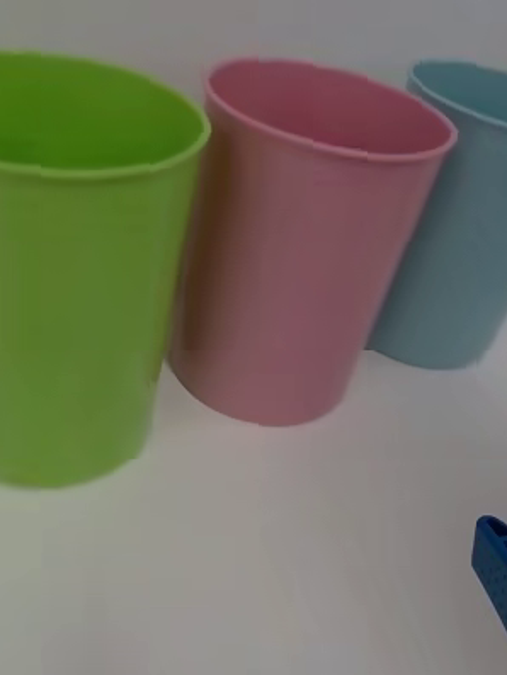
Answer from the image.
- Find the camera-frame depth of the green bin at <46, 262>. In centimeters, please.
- 31.7 centimeters
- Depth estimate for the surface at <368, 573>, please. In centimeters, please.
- 41.1 centimeters
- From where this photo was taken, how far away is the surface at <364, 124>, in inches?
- 19.9 inches
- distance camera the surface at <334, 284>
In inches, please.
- 17.0 inches
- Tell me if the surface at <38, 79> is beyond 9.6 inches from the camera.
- Yes
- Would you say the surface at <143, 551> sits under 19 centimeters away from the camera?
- No
